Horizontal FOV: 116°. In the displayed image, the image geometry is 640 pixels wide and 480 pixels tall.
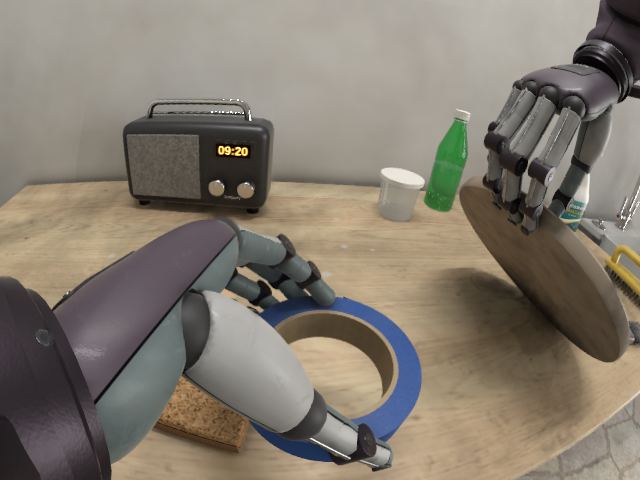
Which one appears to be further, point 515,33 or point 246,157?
point 515,33

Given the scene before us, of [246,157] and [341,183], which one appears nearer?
[246,157]

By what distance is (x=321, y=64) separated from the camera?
0.54m

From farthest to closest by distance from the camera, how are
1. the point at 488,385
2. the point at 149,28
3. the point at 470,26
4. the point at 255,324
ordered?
the point at 470,26
the point at 149,28
the point at 488,385
the point at 255,324

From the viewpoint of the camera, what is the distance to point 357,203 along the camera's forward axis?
61.6 cm

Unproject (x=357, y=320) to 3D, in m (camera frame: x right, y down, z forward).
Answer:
(0.025, 0.054, 0.206)

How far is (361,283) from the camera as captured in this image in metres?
0.41

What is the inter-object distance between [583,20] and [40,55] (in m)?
1.35

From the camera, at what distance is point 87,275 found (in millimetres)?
340

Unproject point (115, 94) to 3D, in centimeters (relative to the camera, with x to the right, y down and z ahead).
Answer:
(-41.2, -29.3, 49.5)

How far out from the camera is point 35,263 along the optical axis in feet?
1.09

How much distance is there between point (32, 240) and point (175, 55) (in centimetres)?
42.3

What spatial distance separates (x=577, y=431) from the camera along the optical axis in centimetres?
21.7

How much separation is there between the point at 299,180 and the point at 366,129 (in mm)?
181

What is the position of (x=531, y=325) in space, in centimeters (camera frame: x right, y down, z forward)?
(29.7, 12.0, 36.3)

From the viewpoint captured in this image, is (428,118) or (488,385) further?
(428,118)

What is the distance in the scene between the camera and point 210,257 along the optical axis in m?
0.10

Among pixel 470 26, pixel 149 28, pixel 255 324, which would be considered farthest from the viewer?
pixel 470 26

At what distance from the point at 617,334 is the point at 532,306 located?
0.24 meters

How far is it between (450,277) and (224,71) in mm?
538

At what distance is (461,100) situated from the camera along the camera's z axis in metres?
0.62

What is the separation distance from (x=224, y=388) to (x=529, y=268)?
35.1 cm

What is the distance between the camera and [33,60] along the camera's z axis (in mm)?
395
